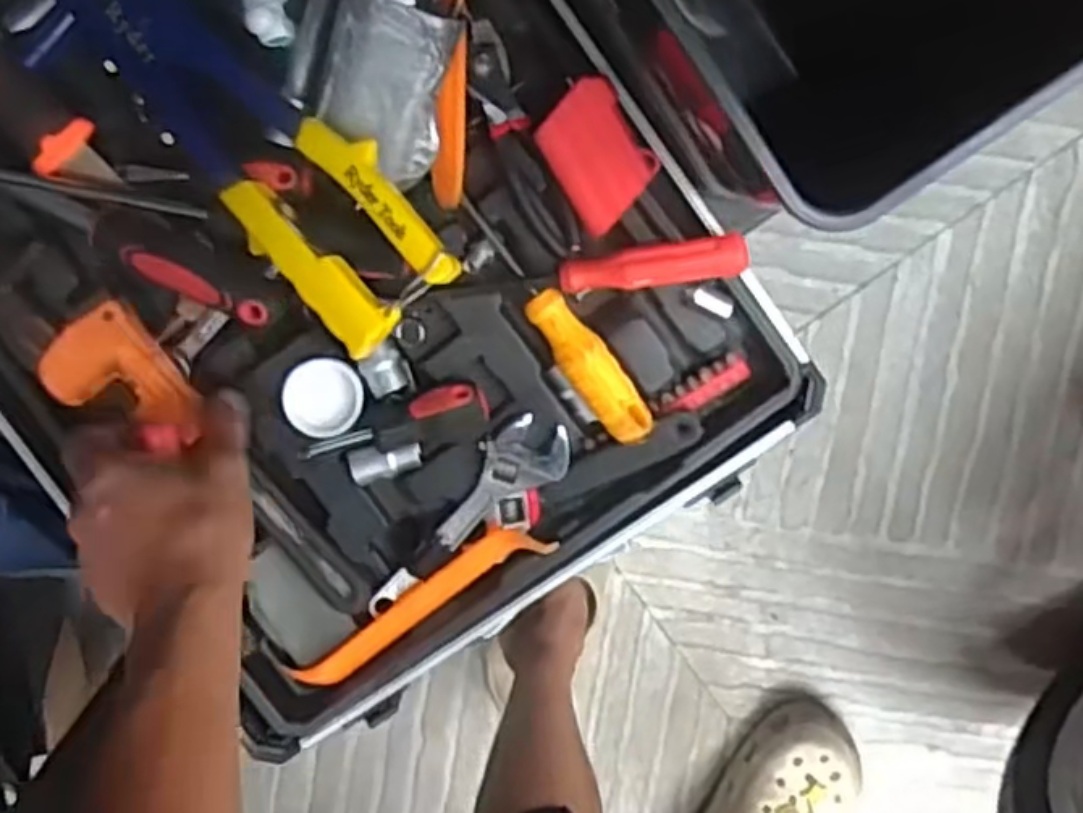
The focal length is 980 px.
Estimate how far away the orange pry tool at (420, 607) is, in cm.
53.0
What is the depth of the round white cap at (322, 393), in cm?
52.0
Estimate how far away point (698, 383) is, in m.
0.517
